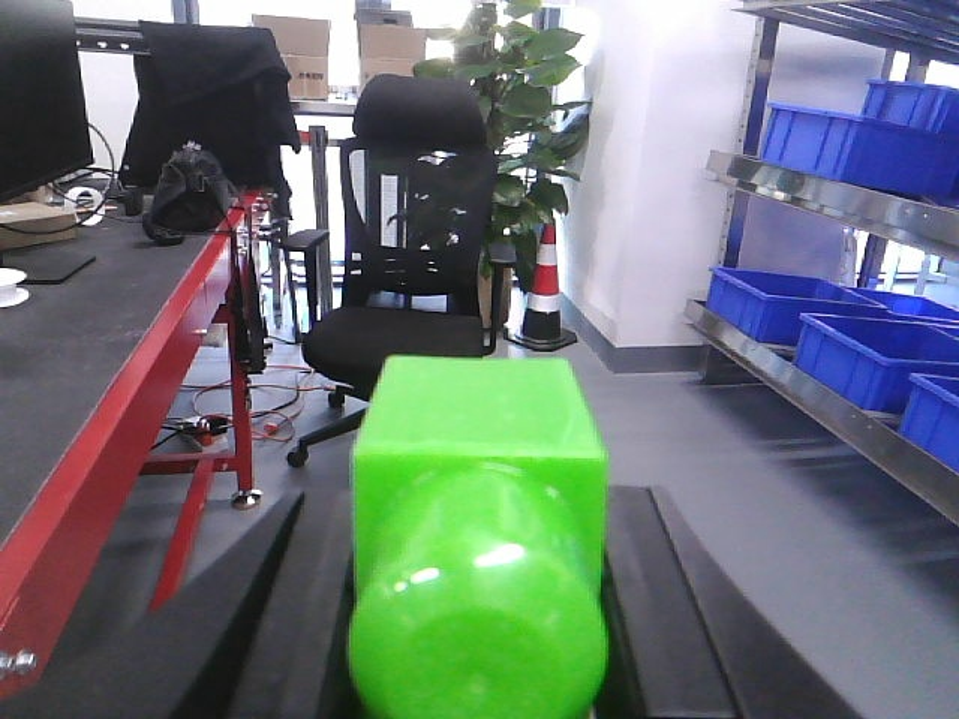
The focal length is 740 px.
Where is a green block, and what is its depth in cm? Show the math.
Position in the image: (480, 444)
Endpoints: (354, 537), (606, 537)
Span in pixels = 606 - 354 = 252 px
Real span ≈ 3.0 cm
Distance = focal length · real span / span in pixels = 740 · 3.0 / 252 = 8.8 cm
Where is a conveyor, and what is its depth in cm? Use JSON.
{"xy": [92, 375], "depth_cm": 94.7}
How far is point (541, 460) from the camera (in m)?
0.089
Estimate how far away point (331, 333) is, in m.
2.003
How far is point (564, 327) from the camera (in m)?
3.152
